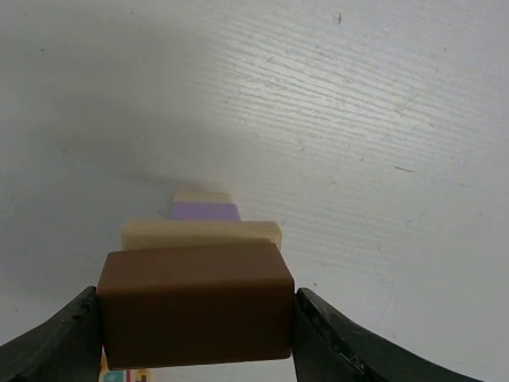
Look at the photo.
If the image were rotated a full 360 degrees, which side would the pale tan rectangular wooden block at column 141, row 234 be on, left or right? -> Left
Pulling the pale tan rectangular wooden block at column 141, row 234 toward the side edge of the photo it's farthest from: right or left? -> Right
